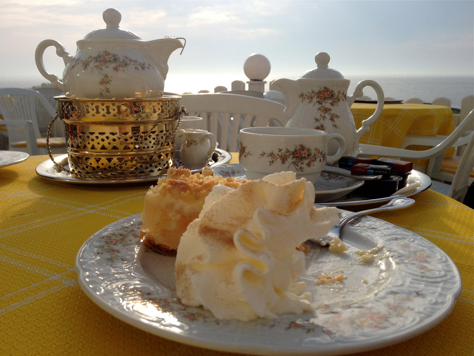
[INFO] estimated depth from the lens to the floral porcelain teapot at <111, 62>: 24.2 inches
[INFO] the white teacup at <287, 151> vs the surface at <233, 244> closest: the surface at <233, 244>
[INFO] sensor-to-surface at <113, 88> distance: 24.1 inches
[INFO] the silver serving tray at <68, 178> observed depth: 23.4 inches
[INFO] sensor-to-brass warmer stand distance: 23.4 inches
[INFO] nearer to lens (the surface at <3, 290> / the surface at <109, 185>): the surface at <3, 290>
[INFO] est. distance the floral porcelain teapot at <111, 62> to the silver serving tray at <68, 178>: 5.8 inches
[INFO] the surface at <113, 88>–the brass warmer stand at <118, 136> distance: 2.4 inches
